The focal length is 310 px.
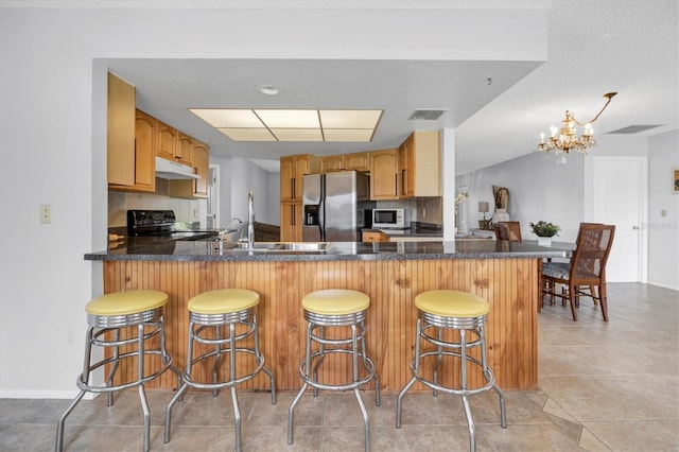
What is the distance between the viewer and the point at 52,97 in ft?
6.21

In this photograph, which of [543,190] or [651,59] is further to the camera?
[543,190]

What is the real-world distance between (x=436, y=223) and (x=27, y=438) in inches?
147

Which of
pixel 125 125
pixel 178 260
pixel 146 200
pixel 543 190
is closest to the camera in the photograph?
pixel 178 260

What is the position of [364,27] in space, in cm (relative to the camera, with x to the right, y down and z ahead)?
(15, -122, 190)

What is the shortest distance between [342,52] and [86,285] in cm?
211

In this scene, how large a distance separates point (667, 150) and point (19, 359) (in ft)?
24.7

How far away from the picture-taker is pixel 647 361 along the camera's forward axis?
2.35 metres

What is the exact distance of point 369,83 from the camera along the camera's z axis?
2.24 m

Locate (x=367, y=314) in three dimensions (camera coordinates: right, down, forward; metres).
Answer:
(0.18, 0.56, 1.95)

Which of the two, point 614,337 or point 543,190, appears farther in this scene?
point 543,190

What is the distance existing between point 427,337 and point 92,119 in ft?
7.67

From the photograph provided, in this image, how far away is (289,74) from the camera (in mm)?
2113

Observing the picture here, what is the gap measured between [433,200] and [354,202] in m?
1.16

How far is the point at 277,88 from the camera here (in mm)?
2340

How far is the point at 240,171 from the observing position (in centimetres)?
583

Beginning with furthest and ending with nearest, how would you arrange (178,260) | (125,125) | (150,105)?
(150,105) > (125,125) > (178,260)

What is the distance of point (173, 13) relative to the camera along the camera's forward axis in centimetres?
189

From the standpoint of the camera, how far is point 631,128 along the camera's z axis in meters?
4.31

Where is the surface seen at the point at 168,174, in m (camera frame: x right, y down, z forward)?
(-1.86, -0.56, 3.36)

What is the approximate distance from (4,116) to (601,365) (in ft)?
14.2

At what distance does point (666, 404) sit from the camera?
1821mm

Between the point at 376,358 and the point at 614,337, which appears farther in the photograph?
the point at 614,337
